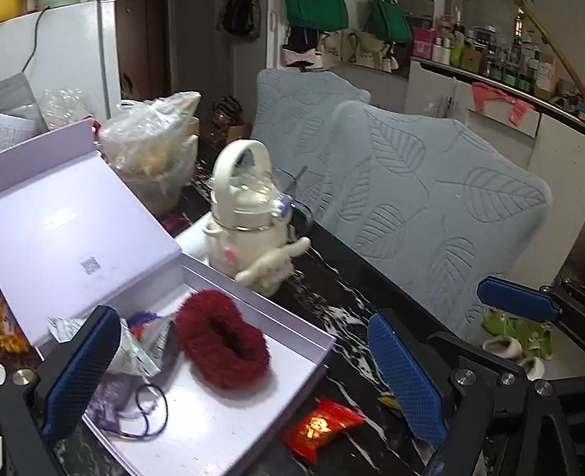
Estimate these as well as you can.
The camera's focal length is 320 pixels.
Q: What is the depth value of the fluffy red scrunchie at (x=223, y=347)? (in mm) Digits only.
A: 283
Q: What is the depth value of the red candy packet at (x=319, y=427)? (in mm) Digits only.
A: 255
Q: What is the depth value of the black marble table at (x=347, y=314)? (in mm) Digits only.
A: 412
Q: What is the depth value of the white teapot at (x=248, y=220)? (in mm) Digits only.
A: 329
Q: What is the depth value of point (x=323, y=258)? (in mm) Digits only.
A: 503
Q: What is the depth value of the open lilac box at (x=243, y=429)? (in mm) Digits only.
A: 270
